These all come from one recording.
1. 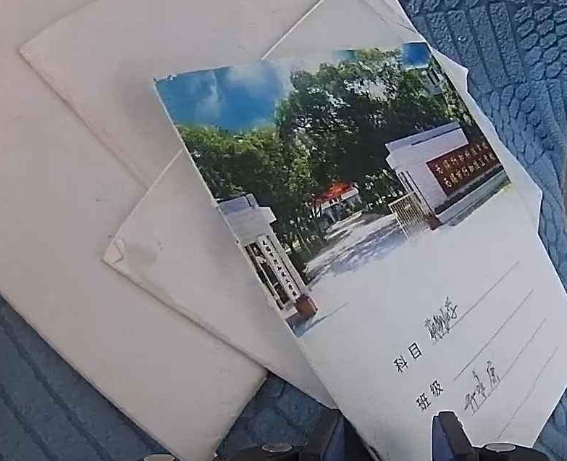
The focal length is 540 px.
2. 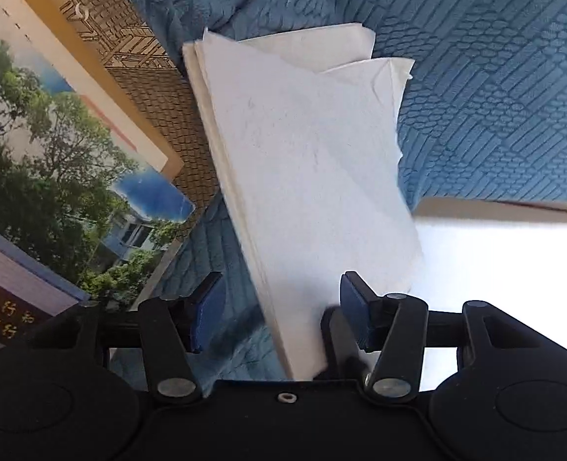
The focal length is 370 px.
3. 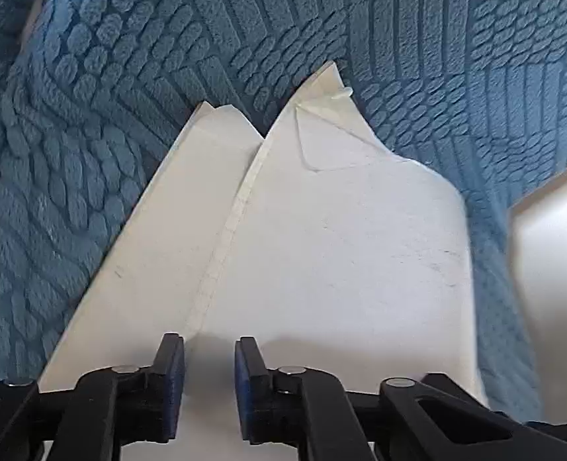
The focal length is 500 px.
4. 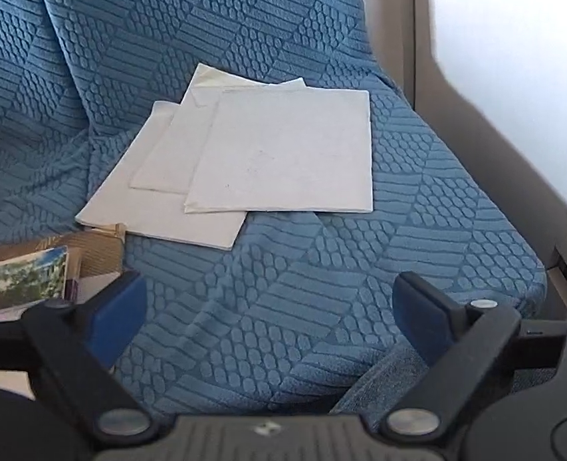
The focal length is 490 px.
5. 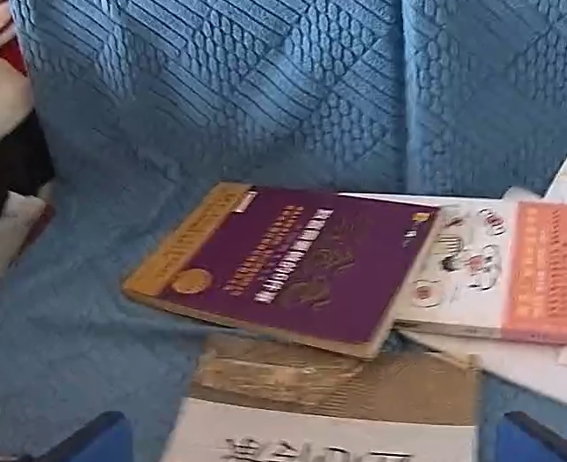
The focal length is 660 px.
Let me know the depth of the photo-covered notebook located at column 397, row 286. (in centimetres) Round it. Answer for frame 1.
21 cm
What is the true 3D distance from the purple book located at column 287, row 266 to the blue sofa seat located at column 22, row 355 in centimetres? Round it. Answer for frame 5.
21 cm
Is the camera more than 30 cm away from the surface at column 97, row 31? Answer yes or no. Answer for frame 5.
yes
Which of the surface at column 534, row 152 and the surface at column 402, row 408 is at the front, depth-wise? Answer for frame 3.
the surface at column 402, row 408
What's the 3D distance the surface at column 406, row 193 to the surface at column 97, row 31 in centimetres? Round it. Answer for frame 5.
30 cm
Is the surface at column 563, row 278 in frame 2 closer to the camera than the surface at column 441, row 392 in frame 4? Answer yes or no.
no
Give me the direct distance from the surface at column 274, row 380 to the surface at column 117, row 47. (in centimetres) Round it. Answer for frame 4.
38 cm
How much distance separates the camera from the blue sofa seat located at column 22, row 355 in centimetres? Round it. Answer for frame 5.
47 cm
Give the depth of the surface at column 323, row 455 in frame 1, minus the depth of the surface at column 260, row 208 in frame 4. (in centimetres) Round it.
-31 cm
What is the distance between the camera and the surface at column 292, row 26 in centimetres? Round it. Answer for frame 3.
23 cm
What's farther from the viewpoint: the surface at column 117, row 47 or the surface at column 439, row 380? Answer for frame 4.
the surface at column 117, row 47
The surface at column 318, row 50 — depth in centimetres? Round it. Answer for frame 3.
25 cm
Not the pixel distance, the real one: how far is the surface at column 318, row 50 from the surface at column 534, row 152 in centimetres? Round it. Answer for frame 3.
19 cm
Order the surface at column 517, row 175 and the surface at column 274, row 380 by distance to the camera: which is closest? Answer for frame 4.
the surface at column 274, row 380
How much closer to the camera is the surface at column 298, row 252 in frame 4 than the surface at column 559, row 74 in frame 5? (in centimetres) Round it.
10 cm
